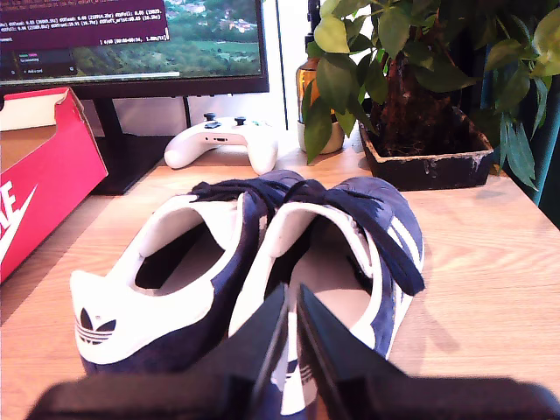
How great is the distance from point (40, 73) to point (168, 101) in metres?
0.183

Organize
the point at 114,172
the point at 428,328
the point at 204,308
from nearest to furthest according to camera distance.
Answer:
the point at 204,308 → the point at 428,328 → the point at 114,172

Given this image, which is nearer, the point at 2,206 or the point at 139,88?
the point at 2,206

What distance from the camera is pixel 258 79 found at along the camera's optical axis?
0.419 meters

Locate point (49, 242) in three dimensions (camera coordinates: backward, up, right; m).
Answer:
(-0.411, -0.034, -0.242)

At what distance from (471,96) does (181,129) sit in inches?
16.34

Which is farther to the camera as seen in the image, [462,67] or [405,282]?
[462,67]

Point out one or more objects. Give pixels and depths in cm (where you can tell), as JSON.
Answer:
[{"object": "loose laces", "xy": [350, 211]}, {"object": "blue shoes", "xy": [255, 263], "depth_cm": 23.5}, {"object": "potted plant", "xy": [412, 96], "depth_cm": 45.6}]

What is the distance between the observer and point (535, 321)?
27.2 centimetres

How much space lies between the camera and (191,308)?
21.0 centimetres

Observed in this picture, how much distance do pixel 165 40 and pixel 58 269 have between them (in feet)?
0.826

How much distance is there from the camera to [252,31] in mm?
400

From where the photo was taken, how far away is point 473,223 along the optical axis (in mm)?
375

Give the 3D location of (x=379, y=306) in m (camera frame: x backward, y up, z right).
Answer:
(-0.206, -0.050, 0.049)

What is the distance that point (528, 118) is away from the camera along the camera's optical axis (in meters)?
0.413

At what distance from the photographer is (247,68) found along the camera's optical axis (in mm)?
416

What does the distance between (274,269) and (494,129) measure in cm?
32.9

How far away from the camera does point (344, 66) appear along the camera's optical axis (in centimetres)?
39.5
